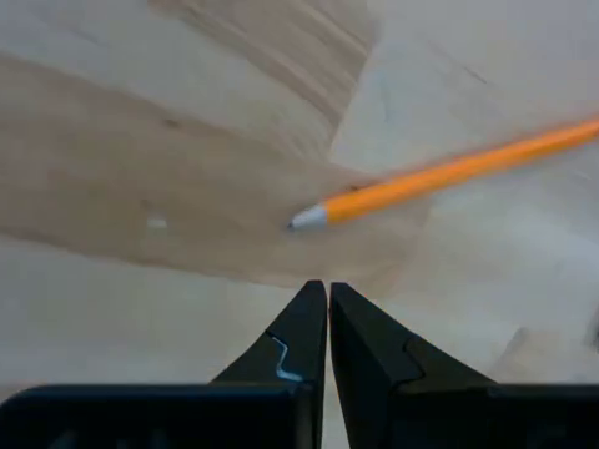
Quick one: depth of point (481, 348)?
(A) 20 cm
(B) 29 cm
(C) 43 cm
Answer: (A)
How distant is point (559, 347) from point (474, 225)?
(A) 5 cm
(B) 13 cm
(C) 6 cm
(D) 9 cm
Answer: (B)
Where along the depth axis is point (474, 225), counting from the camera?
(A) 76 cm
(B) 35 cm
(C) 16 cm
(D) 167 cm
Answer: (C)
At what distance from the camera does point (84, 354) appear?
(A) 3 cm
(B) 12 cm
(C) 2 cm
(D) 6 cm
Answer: (B)
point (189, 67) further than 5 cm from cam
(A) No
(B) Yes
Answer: (B)
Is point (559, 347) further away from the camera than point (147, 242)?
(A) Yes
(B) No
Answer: (A)
